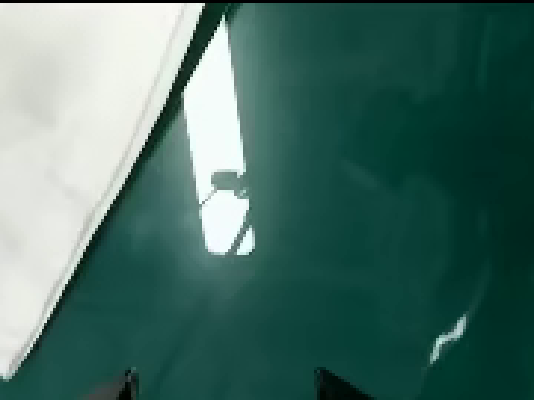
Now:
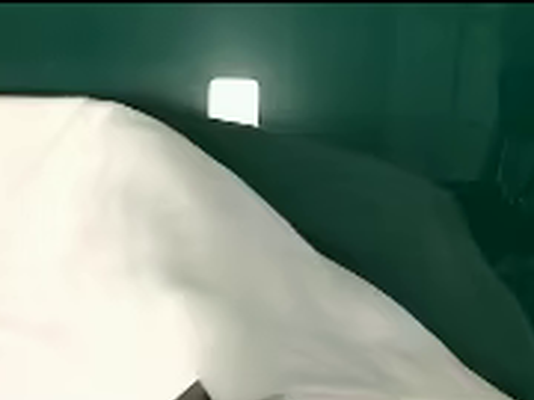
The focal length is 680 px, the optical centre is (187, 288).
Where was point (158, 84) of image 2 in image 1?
out of view
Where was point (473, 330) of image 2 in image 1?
out of view
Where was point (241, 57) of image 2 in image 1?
out of view
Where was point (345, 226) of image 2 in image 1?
out of view
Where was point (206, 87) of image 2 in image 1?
out of view
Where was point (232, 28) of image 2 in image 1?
out of view
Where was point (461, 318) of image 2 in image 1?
out of view
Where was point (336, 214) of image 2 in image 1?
out of view
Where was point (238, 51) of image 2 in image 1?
out of view
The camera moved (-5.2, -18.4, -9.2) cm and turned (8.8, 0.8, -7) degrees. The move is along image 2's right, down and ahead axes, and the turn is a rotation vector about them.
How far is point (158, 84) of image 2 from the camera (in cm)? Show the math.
Same point in image 1: out of view, so can't triangulate
Depth ≈ 28.9 cm
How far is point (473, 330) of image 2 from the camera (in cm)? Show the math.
Same point in image 1: out of view, so can't triangulate
Depth ≈ 27.0 cm
